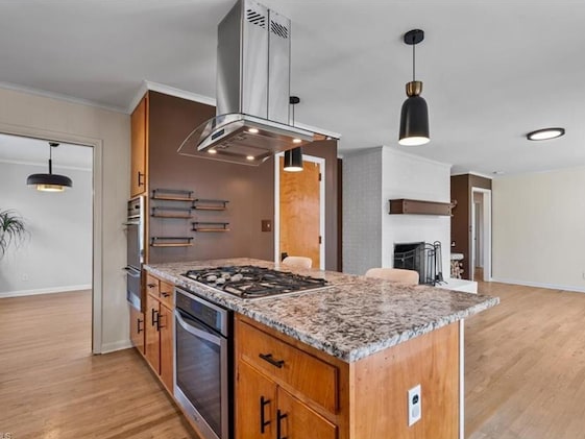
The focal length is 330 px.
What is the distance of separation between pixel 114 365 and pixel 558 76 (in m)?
4.38

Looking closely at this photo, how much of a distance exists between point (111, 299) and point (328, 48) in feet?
9.72

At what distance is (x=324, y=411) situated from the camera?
38.7 inches

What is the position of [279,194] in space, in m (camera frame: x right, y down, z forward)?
(-0.14, -0.28, 3.70)

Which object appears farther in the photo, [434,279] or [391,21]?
[434,279]

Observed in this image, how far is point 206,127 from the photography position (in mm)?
1933

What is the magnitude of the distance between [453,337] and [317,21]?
5.90 feet

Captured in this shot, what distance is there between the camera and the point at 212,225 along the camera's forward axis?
3066 mm

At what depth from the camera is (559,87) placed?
8.93 ft

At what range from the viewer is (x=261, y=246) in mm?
3425

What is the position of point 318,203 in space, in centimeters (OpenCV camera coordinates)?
(33, -20, 412)

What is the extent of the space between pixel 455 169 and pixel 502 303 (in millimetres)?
2788

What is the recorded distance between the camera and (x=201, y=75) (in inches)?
103

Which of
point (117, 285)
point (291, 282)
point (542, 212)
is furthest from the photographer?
point (542, 212)

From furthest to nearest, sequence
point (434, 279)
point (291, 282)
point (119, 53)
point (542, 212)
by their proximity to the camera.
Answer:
point (542, 212)
point (434, 279)
point (119, 53)
point (291, 282)

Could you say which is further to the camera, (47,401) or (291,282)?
(47,401)

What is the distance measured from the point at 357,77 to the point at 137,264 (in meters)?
2.45

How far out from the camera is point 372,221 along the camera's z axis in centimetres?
500

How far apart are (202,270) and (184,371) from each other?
65 cm

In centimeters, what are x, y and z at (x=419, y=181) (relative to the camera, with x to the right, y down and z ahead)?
(217, -64, 555)

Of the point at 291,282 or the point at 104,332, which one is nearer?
the point at 291,282

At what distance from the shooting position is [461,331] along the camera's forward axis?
1.37 m

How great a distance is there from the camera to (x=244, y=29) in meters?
1.76
